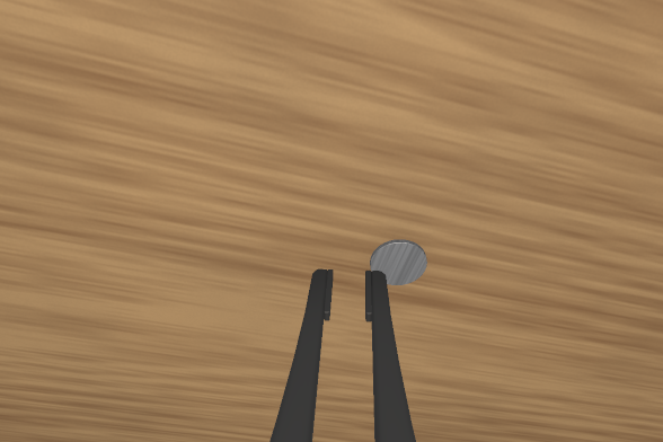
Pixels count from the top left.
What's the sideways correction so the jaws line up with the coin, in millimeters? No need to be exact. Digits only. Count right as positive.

18

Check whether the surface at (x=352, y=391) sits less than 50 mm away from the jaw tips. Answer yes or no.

no

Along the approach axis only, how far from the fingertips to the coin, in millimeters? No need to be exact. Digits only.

6

